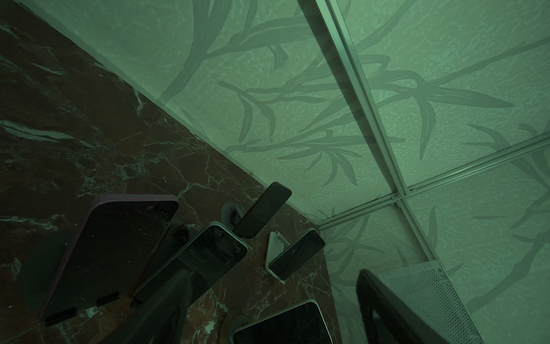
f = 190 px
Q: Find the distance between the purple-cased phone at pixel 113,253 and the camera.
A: about 18.1 centimeters
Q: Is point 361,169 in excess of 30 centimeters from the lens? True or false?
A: true
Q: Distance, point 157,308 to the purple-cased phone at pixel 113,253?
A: about 15.7 centimeters
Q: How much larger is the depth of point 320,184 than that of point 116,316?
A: about 50.9 centimeters
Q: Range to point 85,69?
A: about 33.8 centimeters
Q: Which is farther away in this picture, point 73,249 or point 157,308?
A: point 73,249
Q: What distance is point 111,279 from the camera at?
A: about 20.1 centimeters
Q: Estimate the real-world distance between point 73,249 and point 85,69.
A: about 34.2 centimeters
